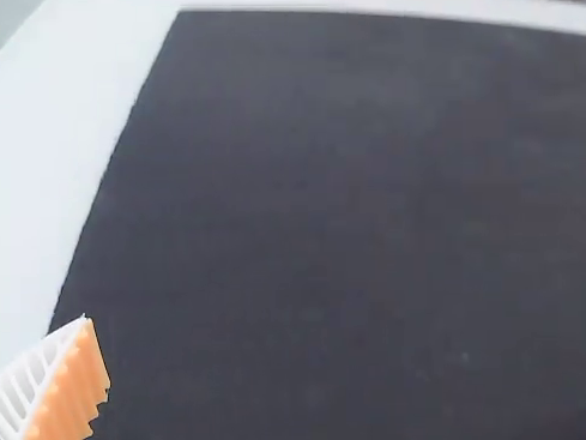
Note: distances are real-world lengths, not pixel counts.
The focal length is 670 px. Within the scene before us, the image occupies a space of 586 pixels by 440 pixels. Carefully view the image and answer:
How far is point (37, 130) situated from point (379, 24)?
484mm

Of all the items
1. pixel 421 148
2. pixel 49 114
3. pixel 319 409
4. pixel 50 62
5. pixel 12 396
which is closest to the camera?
pixel 12 396

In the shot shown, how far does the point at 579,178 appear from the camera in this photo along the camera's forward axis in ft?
1.99

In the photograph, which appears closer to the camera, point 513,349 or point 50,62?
point 513,349

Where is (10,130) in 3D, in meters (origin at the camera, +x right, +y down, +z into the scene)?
(-0.324, -0.102, 0.672)

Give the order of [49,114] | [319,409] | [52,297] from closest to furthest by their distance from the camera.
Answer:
[319,409] < [52,297] < [49,114]

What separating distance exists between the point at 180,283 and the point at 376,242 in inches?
6.26

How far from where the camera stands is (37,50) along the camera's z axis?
32.93 inches

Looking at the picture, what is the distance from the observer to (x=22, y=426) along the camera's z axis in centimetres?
9.6

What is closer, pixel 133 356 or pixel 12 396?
pixel 12 396

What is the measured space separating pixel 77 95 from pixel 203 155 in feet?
0.72

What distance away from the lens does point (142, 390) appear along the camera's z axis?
40.9cm

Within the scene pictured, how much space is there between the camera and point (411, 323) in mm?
458

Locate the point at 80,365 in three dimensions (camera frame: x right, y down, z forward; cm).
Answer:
(-4.2, 2.8, 11.9)

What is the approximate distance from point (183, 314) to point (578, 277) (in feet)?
1.02

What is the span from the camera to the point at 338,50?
2.644 ft

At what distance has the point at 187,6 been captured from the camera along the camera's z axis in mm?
940

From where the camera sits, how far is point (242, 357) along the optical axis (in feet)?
1.42

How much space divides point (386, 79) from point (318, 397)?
1.465ft

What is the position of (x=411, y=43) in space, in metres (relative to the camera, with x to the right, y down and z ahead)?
(0.153, -0.232, 0.834)

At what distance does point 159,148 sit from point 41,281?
0.643ft

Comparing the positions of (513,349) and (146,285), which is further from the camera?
(146,285)

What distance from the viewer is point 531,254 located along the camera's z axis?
517 millimetres
